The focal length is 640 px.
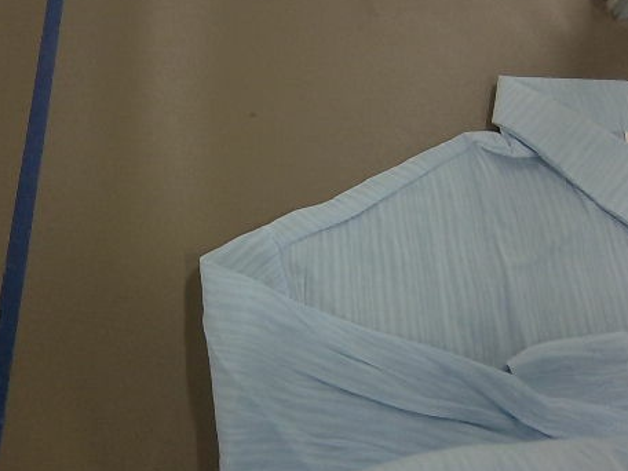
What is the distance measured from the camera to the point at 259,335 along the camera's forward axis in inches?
12.34

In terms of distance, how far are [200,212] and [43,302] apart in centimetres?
9.0

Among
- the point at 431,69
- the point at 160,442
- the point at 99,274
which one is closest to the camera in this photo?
the point at 160,442

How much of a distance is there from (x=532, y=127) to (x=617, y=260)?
0.090 m

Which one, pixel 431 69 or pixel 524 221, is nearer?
pixel 524 221

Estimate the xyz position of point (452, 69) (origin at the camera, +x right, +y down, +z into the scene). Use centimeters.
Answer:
(8.7, -10.5, 40.8)

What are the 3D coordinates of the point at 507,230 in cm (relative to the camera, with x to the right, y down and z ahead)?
(10.7, -0.3, 36.5)

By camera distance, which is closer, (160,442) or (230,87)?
(160,442)

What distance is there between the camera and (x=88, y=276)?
314 mm

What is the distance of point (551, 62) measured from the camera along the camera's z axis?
42.4 centimetres

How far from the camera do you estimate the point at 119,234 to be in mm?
325

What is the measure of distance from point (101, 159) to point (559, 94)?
28.4 cm

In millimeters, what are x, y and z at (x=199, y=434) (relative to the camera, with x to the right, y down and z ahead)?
(-52, 90, 291)

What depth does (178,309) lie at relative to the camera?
1.032 feet

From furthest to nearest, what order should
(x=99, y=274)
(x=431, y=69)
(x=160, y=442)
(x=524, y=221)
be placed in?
(x=431, y=69)
(x=524, y=221)
(x=99, y=274)
(x=160, y=442)

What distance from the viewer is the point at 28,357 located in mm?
293

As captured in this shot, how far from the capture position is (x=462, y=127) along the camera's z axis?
0.391m

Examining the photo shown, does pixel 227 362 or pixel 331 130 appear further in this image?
pixel 331 130

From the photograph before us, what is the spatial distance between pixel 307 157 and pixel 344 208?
0.123 feet

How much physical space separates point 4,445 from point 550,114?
345 mm

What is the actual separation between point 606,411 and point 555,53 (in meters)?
0.230

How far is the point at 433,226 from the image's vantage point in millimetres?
358

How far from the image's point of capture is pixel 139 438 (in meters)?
0.286
